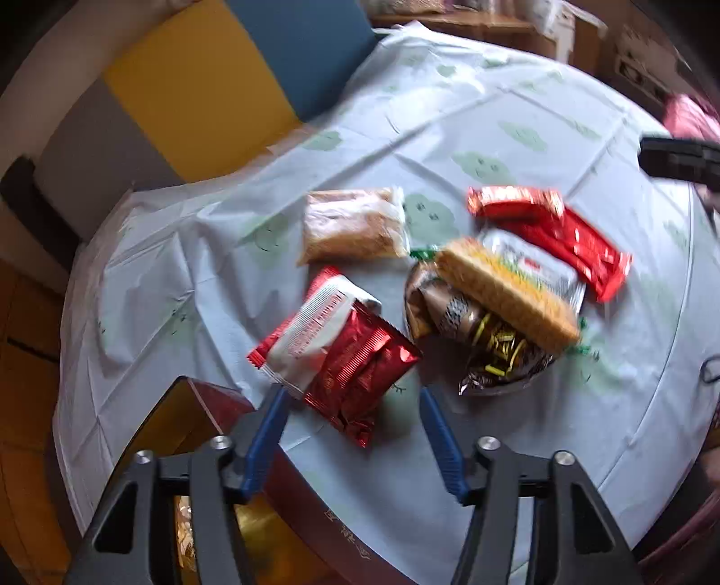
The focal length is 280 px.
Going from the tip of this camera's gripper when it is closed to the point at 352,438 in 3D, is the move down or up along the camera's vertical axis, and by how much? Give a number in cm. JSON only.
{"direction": "down", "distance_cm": 3.9}

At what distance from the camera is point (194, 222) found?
10.62 inches

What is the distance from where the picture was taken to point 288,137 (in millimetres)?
629

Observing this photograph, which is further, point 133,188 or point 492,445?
point 133,188

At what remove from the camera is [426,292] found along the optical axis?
0.142 metres

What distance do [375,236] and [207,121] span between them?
71.0 centimetres

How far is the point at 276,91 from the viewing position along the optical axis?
1.854 ft

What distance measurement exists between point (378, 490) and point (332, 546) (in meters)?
0.049

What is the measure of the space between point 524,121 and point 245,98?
27.12 inches

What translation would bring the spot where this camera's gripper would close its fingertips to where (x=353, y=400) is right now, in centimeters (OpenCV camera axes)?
(0.0, 1.1, 1.2)

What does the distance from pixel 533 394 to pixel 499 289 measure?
7.6cm

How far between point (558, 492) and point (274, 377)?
0.169 meters

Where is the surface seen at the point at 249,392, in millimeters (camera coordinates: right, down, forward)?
(-76, 57, 186)

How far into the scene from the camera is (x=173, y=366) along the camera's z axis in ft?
0.696

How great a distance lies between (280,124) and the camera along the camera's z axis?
0.647 meters

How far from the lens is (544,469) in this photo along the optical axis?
0.061m

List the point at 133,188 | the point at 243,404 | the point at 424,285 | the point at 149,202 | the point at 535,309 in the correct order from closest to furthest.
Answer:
the point at 535,309 → the point at 424,285 → the point at 243,404 → the point at 149,202 → the point at 133,188

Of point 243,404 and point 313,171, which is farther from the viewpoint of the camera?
point 313,171

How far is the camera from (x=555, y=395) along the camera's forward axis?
13.5 cm

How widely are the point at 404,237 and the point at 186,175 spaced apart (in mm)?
737

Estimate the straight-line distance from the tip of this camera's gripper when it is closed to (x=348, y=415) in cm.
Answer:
2.4

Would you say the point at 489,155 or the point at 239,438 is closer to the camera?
the point at 239,438

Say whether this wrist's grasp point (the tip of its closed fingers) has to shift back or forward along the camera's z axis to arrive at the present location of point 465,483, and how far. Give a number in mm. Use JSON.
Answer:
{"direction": "back", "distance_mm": 69}

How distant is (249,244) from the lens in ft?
0.748

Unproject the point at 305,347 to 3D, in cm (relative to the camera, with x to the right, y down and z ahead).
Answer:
(-3.0, 2.1, 17.0)

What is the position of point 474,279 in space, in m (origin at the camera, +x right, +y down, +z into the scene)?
(0.060, -0.017, 0.127)

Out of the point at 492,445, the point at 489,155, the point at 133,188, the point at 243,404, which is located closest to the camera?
the point at 492,445
